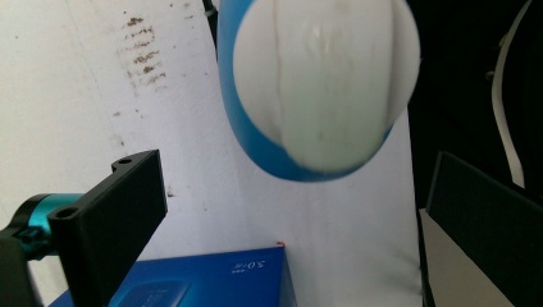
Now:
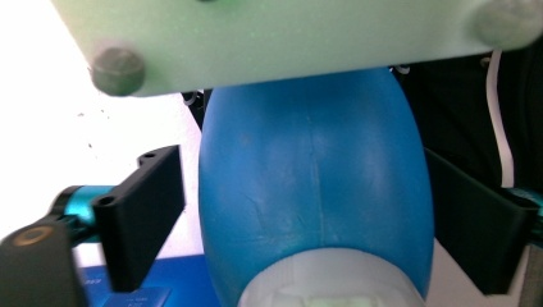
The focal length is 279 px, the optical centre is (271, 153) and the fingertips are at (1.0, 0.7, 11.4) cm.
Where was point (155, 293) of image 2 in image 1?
[174, 286]
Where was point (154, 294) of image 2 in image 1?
[173, 287]
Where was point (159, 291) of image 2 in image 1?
[178, 284]
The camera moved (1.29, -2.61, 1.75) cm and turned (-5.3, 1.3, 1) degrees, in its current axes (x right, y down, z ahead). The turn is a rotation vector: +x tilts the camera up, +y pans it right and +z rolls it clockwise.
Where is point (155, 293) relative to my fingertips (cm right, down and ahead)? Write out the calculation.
Match in image 1: (174, 286)
Lens distortion: small
Corrected for the turn = (174, 286) rotated by (5.3, -1.3, -1) degrees = (173, 258)
Disparity in y = 258 − 293 = -35 px
Pixels from centre = 258 − 153 = 105 px
Depth = (focal length × move down − pixels from centre × move ahead) ÷ disparity = (279 × (-2.61) − 105 × 1.75) ÷ (-35) = (-728.19 − 183.75) ÷ (-35) = -911.94 ÷ (-35) = 26.1 cm
Right of the camera ≈ -11.0 cm
Down from the camera ≈ 13.2 cm
Offset = (right, down, depth) − fingertips = (-11.0, 13.2, 26.1) − (1.0, 0.7, 11.4) = (-12.0, 12.5, 14.7) cm
Between the fingers? no
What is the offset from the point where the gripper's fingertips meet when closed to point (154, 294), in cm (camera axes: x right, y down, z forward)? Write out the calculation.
Match in image 1: (173, 287)
Lens distortion: small
Corrected for the turn = (173, 287) rotated by (5.3, -1.3, -1) degrees = (172, 259)
Disparity in y = 259 − 294 = -35 px
Pixels from centre = 259 − 153 = 106 px
Depth = (focal length × move down − pixels from centre × move ahead) ÷ disparity = (279 × (-2.61) − 106 × 1.75) ÷ (-35) = (-728.19 − 185.5) ÷ (-35) = -913.69 ÷ (-35) = 26.1 cm
Right of the camera ≈ -11.1 cm
Down from the camera ≈ 13.4 cm
Offset = (right, down, depth) − fingertips = (-11.1, 13.4, 26.1) − (1.0, 0.7, 11.4) = (-12.1, 12.7, 14.7) cm
Between the fingers? no
